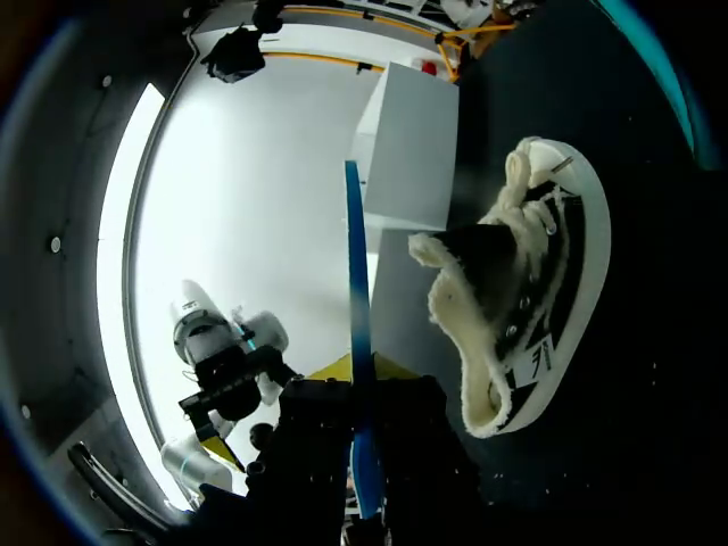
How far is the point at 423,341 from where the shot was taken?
389mm

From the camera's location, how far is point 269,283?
1.527 metres

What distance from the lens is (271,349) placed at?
25.5cm

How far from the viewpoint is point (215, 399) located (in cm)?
18.7

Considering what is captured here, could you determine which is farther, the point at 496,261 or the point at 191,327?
the point at 191,327

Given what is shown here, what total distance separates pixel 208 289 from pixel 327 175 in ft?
3.757

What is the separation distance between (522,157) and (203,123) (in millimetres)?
2036

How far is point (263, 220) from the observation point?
1.471m

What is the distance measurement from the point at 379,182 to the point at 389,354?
38.3 centimetres

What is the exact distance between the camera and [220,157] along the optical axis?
134.0 cm

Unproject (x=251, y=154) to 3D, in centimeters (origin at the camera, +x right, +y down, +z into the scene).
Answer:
(-77.7, -79.6, 139.0)

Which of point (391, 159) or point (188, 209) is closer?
point (391, 159)

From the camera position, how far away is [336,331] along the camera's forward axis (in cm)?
166.2

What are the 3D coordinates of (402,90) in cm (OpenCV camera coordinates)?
(6.2, -29.7, 31.4)

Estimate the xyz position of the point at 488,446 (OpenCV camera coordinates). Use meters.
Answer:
(0.135, 0.193, 0.183)

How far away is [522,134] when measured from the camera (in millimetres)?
200

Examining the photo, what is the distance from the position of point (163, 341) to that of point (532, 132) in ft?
7.498

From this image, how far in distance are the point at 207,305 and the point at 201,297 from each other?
30mm

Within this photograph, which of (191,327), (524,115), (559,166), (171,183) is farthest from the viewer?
(171,183)

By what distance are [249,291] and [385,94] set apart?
150.5cm

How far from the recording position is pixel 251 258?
1484 millimetres

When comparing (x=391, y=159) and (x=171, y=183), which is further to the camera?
(x=171, y=183)

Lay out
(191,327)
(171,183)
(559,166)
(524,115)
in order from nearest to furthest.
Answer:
(559,166) < (524,115) < (191,327) < (171,183)
